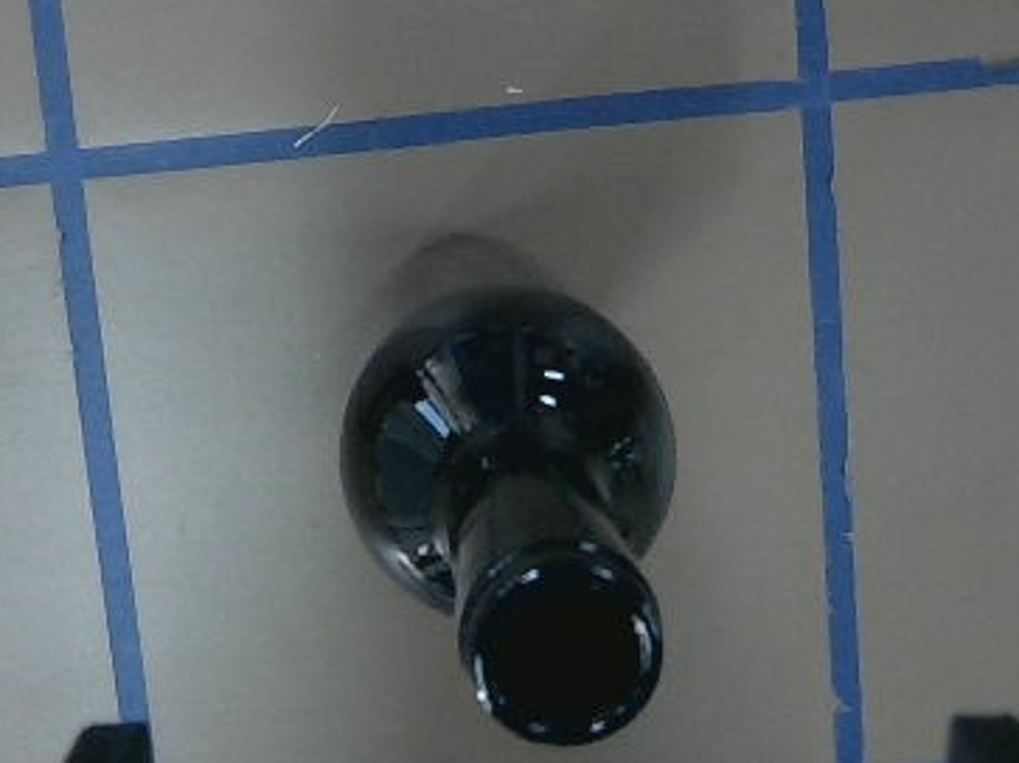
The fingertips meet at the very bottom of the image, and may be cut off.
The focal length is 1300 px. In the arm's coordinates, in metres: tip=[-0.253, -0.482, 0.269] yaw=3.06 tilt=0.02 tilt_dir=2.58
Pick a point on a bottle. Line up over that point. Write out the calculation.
Bottle: at (509, 444)
Going straight down, the gripper lands at: (526, 677)
Offset right in the image ~ 0.003 m
Offset up in the image ~ 0.017 m
Image right, in the arm's axes = (cos(yaw), sin(yaw)) = (cos(3.06), sin(3.06)) = (-0.997, 0.082)
Image up, in the arm's axes = (-sin(yaw), cos(yaw)) = (-0.082, -0.997)
Move = offset right * image right + offset up * image up = 0.003 * (-0.997, 0.082) + 0.017 * (-0.082, -0.997) = (-0.004, -0.017) m
Goal = tip + move = (-0.253, -0.482) + (-0.004, -0.017) = (-0.257, -0.499) m
Length of the move = sqrt((-0.004)**2 + (-0.017)**2) = 0.017 m
Already lined up (within 0.02 m)? 0.017 < 0.02, so yes
